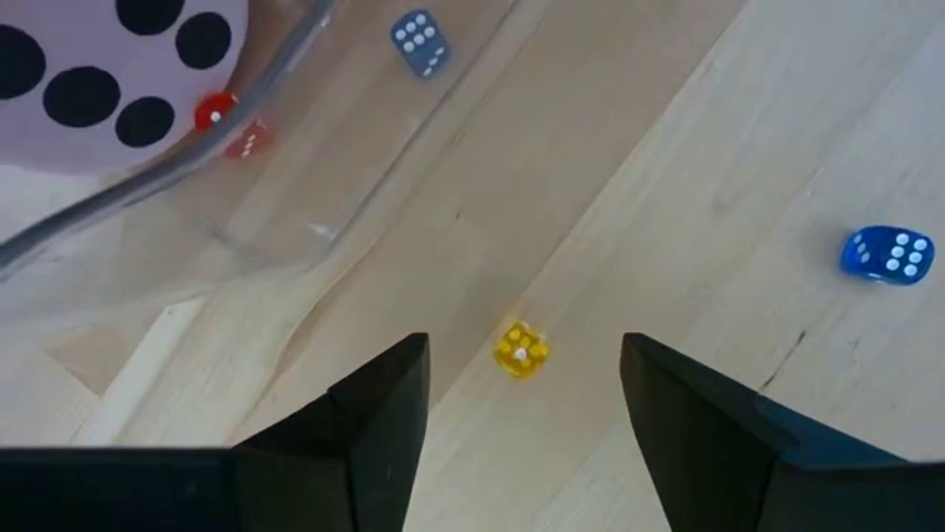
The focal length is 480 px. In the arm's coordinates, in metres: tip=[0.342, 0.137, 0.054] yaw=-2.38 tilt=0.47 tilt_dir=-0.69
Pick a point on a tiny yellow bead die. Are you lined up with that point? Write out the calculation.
Tiny yellow bead die: pixel (523, 349)
Where the gripper would land: (518, 347)
Error right in the picture ≈ 0.001 m
Error up in the picture ≈ -0.001 m
Picture right, in the arm's axes = (cos(yaw), sin(yaw)) = (cos(-2.38), sin(-2.38)) = (-0.724, -0.690)
Picture up, in the arm's axes = (-sin(yaw), cos(yaw)) = (0.690, -0.724)
Move = error right × picture right + error up × picture up = 0.001 × (-0.724, -0.690) + (-0.001) × (0.690, -0.724) = (-0.001, 0.000) m
Target = tip + move = (0.342, 0.137) + (-0.001, 0.000) = (0.341, 0.137) m
Length of the move = √((-0.001)² + 0.000²) = 0.001 m
Lined up (within 0.02 m)? 0.001 < 0.02, so yes
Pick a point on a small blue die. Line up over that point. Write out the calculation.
Small blue die: pixel (888, 256)
Where the gripper would land: (518, 347)
Error right in the picture ≈ 0.101 m
Error up in the picture ≈ 0.025 m
Picture right, in the arm's axes = (cos(yaw), sin(yaw)) = (cos(-2.38), sin(-2.38)) = (-0.724, -0.690)
Picture up, in the arm's axes = (-sin(yaw), cos(yaw)) = (0.690, -0.724)
Move = error right × picture right + error up × picture up = 0.101 × (-0.724, -0.690) + 0.025 × (0.690, -0.724) = (-0.056, -0.088) m
Target = tip + move = (0.342, 0.137) + (-0.056, -0.088) = (0.286, 0.049) m
Length of the move = √((-0.056)² + (-0.088)²) = 0.104 m
Lined up already (within 0.02 m)? 0.104 ≥ 0.02, so no
